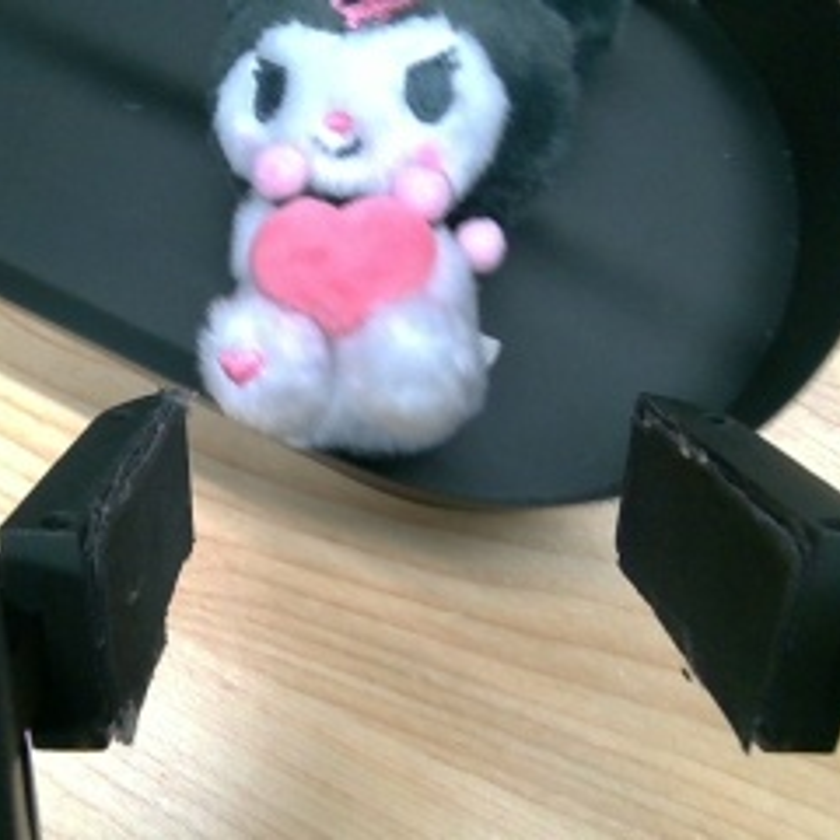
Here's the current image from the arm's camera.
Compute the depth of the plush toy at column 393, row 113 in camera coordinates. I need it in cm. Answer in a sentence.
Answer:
Looking through the camera, the plush toy at column 393, row 113 is about 14.3 cm away.
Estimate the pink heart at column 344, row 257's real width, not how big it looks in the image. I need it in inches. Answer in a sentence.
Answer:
Width-wise, the pink heart at column 344, row 257 comes in at 1.2 in.
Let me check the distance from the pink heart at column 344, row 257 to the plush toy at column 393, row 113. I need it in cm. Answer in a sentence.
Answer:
Taking depth into account, the pink heart at column 344, row 257 and the plush toy at column 393, row 113 are 3.1 cm apart.
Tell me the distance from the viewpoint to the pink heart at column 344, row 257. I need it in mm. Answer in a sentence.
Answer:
The depth of the pink heart at column 344, row 257 is 136 mm.
